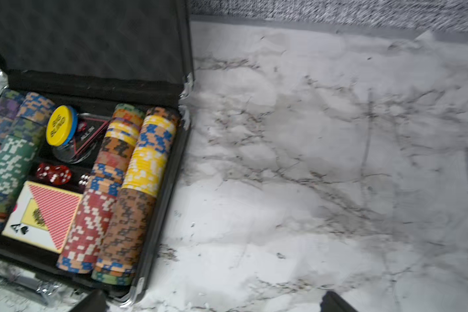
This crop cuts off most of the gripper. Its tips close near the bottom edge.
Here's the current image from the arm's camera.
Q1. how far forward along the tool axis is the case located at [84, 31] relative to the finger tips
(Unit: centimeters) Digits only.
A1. 23.4

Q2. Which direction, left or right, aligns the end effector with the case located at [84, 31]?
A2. left

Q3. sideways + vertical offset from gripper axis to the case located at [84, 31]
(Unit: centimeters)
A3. left: 15.3; up: 11.8

